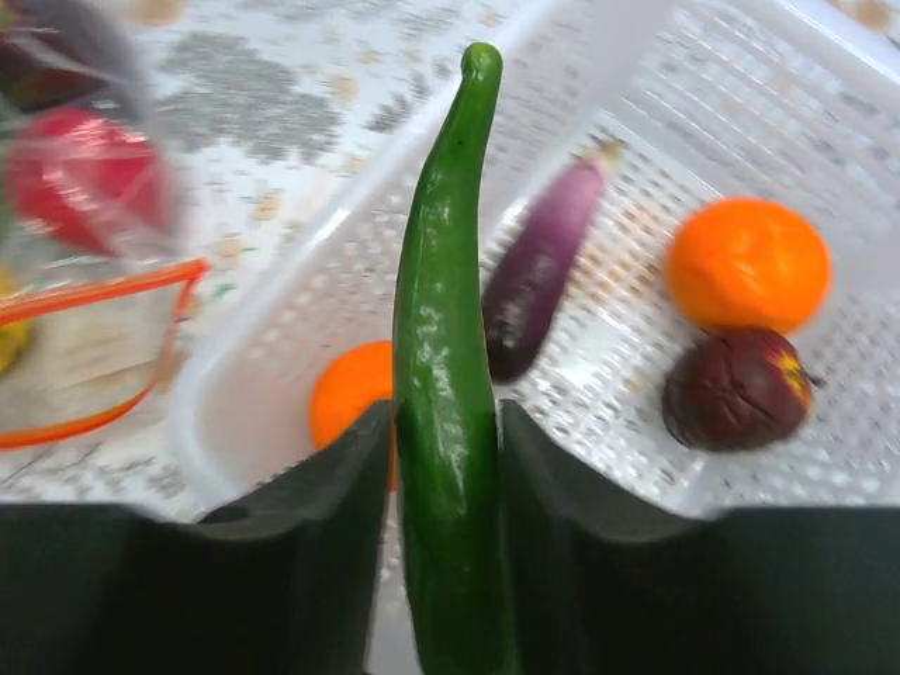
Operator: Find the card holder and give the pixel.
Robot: Not in view
Operator: What distance separates the long green cucumber from the camera?
Robot: 14.1 centimetres
